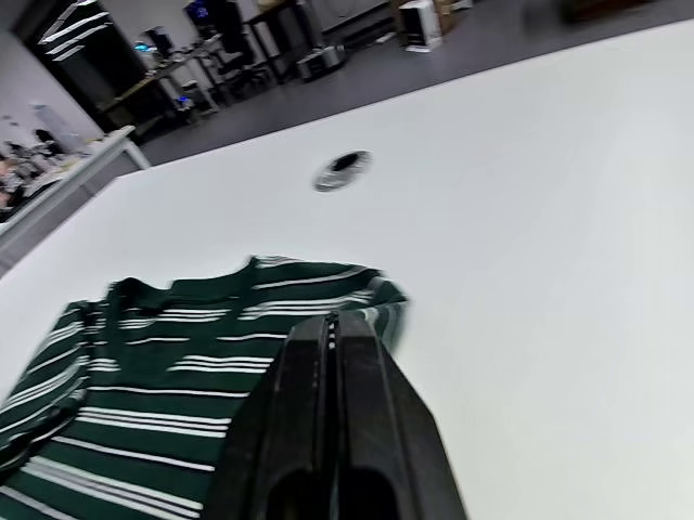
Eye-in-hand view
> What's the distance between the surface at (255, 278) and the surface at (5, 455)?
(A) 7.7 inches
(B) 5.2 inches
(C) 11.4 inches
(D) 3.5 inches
(A)
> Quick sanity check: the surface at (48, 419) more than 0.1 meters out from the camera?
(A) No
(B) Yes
(B)
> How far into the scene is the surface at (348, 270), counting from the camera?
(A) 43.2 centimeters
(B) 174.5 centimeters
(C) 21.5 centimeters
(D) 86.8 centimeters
(C)
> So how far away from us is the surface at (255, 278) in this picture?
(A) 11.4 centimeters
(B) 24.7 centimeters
(B)
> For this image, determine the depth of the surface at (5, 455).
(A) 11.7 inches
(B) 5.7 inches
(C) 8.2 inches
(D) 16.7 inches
(C)
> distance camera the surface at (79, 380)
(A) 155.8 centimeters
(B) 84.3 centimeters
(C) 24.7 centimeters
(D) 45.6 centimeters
(C)
